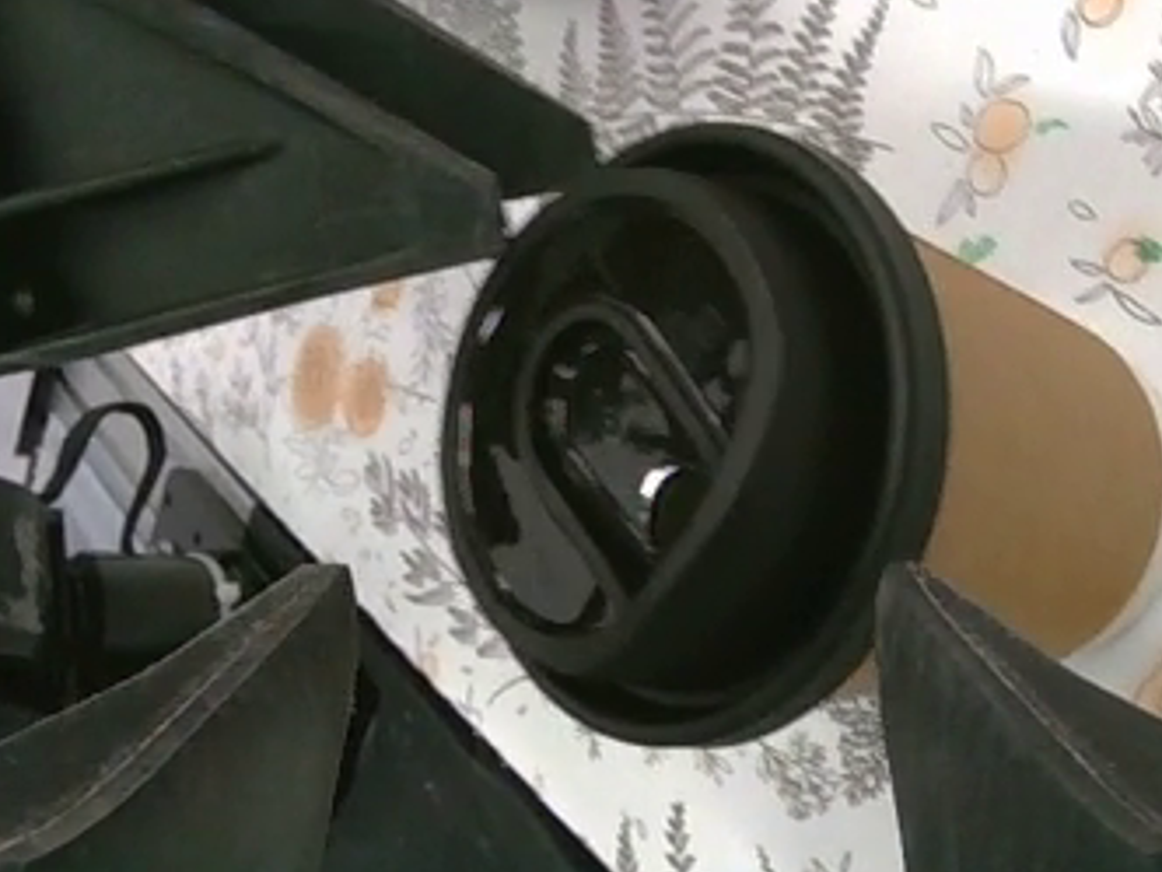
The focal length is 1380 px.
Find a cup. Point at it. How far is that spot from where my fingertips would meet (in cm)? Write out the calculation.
Where the fingertips would meet: pixel (611, 602), depth: about 14.9 cm
Cup: pixel (729, 400), depth: about 17.2 cm
Forward = object depth - fingertip depth = 17.2 - 14.9 = 2.3 cm
Right of the fingertips: about 1.5 cm
Down from the fingertips: about -2.2 cm
Distance = sqrt(forward^2 + right^2 + down^2) = sqrt(2.3^2 + 1.5^2 + (-2.2)^2) = 3.5 cm
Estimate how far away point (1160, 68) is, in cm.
25.2
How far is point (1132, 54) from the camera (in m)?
0.257
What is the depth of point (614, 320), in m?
0.184
